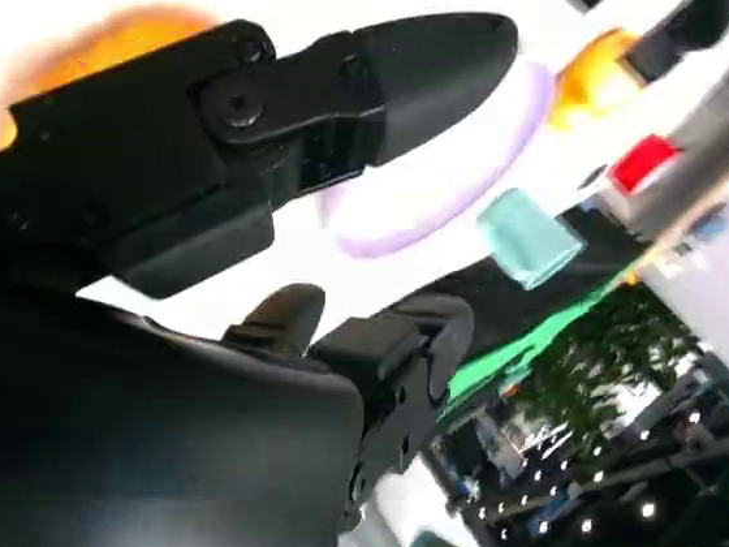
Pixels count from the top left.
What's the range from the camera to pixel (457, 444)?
About 340.2 centimetres from the camera.
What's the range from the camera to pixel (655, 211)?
About 194.0 centimetres from the camera.
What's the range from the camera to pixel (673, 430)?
About 466.4 centimetres from the camera.
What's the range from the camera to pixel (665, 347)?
About 384.9 centimetres from the camera.
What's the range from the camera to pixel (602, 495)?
About 492.9 centimetres from the camera.
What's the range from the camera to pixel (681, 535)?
About 458.9 centimetres from the camera.
